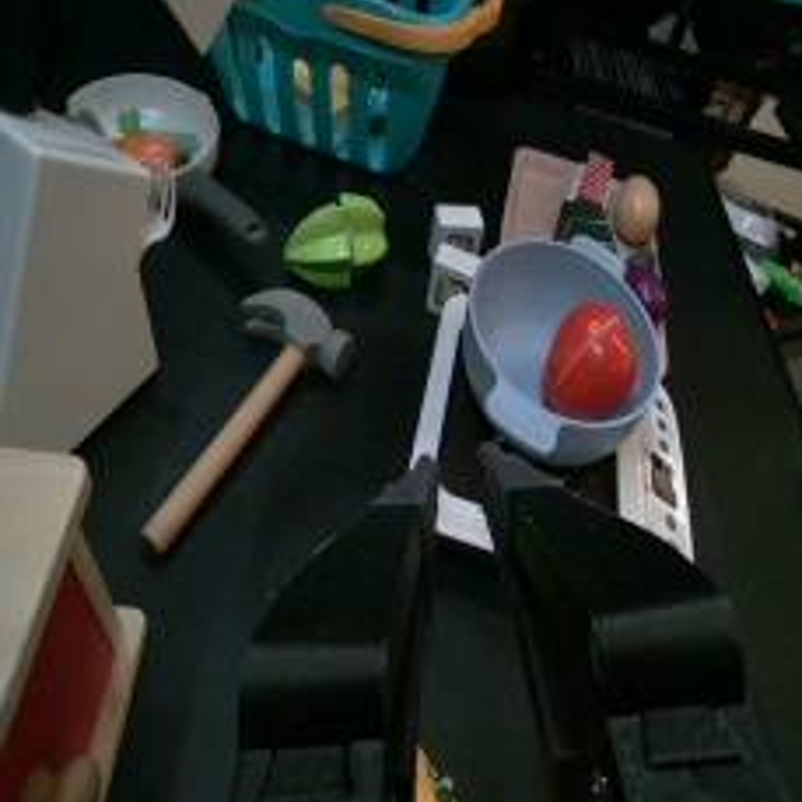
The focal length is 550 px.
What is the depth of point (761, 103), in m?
0.903
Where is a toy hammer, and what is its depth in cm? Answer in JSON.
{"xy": [306, 334], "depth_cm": 36.2}
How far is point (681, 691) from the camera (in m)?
0.072
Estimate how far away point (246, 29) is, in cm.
42.8
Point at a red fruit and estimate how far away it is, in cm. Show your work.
Position in the image: (593, 358)
Opposite edges: (551, 348), (634, 376)
Span in the image = √((634 − 551)² + (376 − 348)²) = 88 px
Actual span ≈ 5.0 cm
Depth = focal length × actual span / span in the image = 550 × 5.0 / 88 = 31.2 cm
